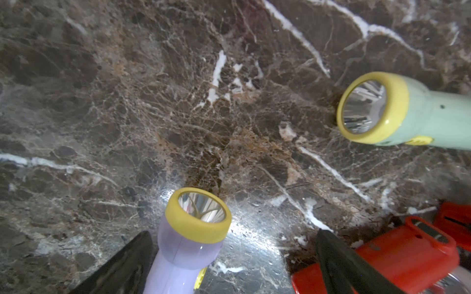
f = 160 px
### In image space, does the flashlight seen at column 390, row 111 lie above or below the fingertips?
above

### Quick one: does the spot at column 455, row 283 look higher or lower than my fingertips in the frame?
lower

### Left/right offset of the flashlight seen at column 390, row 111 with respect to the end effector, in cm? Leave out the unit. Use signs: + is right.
9.6

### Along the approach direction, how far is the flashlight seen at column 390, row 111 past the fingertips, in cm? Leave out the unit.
3.6

